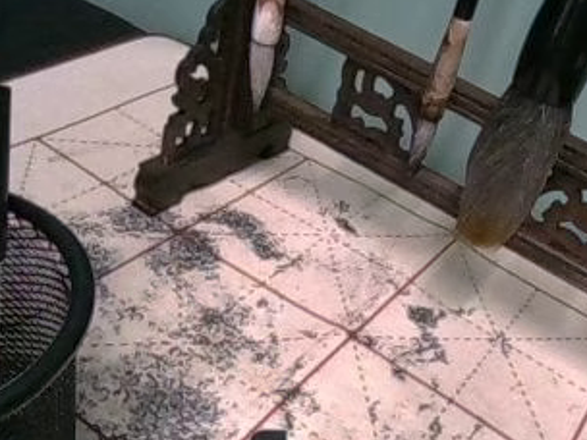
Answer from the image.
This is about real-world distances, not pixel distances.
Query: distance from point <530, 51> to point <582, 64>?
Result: about 1.8 centimeters
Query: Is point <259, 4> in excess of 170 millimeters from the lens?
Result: yes
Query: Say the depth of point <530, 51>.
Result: about 25.0 centimeters
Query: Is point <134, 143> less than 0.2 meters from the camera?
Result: no
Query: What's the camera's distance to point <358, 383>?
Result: about 30.5 centimeters
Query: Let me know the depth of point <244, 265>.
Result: about 35.2 centimeters
